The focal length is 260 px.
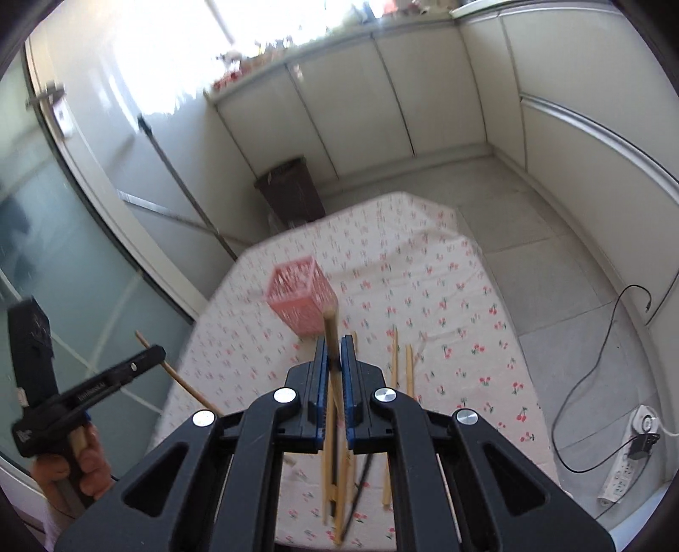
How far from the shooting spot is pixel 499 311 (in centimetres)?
30.7

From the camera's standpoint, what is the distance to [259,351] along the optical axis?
0.430 m

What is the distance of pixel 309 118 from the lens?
1030mm

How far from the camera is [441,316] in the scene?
0.344m

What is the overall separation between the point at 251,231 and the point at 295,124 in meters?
0.543

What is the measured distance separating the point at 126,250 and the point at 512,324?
3.000 feet

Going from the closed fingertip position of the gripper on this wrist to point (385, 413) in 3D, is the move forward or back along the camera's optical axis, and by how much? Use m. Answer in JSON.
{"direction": "back", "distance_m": 0.057}

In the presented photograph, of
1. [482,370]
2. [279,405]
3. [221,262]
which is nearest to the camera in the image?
[279,405]

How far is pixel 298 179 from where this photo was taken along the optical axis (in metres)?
1.015

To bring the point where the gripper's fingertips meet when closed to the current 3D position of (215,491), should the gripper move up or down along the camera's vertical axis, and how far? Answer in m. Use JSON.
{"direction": "down", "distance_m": 0.022}

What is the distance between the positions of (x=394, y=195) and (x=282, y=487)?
61.6 centimetres

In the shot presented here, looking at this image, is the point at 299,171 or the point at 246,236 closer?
the point at 299,171

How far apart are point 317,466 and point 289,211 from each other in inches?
39.47

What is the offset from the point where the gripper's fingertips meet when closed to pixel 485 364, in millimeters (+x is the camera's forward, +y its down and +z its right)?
(141, 65, 182)

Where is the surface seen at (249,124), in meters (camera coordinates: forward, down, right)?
(1.047, -0.750, -0.411)

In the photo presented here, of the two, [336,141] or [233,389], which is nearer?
[233,389]

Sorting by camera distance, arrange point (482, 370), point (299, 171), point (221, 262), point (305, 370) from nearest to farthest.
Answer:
point (305, 370) → point (482, 370) → point (221, 262) → point (299, 171)

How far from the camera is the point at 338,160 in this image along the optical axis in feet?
3.889

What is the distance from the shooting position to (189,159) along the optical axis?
808 millimetres

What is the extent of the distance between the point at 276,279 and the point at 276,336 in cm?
10.9

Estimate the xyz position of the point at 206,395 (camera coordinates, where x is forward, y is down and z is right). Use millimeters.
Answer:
(403, 209, -235)

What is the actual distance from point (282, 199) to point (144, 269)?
0.687 metres

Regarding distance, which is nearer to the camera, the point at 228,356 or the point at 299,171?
the point at 228,356

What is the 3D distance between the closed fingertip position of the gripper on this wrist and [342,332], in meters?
0.269

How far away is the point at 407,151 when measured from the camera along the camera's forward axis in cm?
112.2

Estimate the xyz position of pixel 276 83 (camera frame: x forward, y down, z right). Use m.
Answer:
(0.901, -0.879, -0.259)

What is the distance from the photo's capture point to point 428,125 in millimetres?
1012
